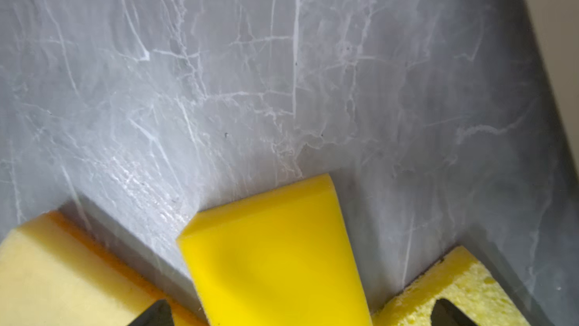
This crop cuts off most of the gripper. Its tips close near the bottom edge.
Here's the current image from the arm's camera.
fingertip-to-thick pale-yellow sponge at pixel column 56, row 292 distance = 11.6 cm
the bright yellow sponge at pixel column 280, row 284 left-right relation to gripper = left
